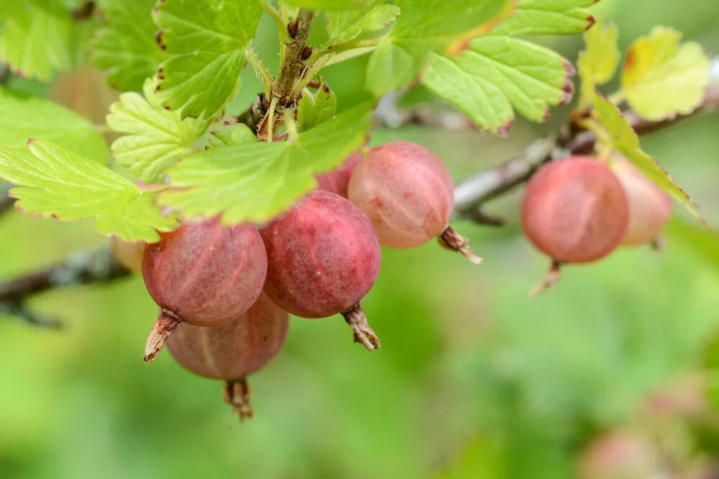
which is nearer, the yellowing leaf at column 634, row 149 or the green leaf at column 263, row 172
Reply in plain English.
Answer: Of the yellowing leaf at column 634, row 149 and the green leaf at column 263, row 172, the lower depth value goes to the green leaf.
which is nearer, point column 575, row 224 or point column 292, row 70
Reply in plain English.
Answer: Of point column 575, row 224 and point column 292, row 70, the lower depth value goes to point column 292, row 70.
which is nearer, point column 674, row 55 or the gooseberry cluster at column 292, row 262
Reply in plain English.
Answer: Of point column 674, row 55 and the gooseberry cluster at column 292, row 262, the lower depth value goes to the gooseberry cluster at column 292, row 262.
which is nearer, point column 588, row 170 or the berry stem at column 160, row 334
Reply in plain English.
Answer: Of point column 588, row 170 and the berry stem at column 160, row 334, the lower depth value goes to the berry stem at column 160, row 334.
